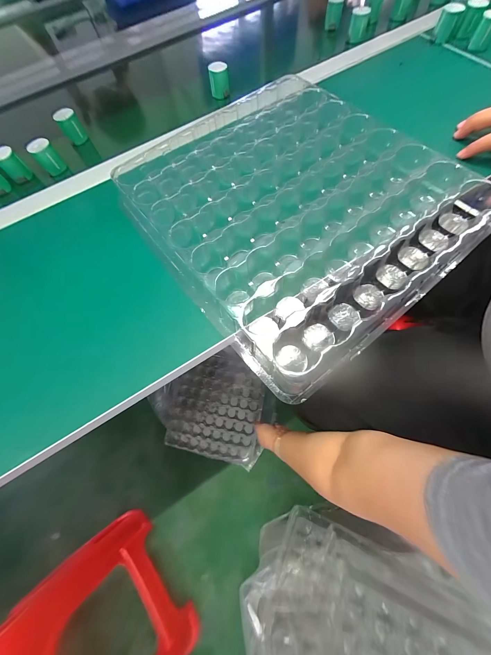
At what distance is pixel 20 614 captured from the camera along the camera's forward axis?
0.448 metres

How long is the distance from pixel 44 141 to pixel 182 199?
23.1 cm

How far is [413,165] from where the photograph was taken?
0.923 ft

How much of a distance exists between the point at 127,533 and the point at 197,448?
28.9 cm

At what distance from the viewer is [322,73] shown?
1.315 feet

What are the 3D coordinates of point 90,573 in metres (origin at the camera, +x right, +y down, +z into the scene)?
(-0.363, 0.575, 0.566)

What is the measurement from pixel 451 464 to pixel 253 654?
616 millimetres

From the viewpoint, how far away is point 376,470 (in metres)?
0.265

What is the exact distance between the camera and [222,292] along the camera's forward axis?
260 mm

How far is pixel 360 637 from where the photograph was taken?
36.6 centimetres

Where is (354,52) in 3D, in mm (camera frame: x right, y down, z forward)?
(188, -474, 417)

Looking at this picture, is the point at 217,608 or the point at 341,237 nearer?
the point at 341,237

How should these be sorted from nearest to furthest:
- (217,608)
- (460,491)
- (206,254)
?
(460,491) → (206,254) → (217,608)

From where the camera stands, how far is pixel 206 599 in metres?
0.715

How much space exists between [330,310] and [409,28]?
1.937 feet

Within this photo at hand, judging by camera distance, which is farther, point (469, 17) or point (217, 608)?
point (217, 608)

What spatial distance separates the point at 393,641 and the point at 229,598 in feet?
1.860

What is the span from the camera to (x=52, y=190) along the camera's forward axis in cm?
34.9

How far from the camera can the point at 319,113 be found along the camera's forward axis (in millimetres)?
316

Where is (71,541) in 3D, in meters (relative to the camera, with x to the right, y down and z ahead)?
(-0.576, 0.710, 0.803)

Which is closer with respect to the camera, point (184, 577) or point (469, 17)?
point (469, 17)

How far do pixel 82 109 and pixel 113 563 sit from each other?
1475 mm

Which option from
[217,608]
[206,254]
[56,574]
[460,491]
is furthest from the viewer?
[217,608]
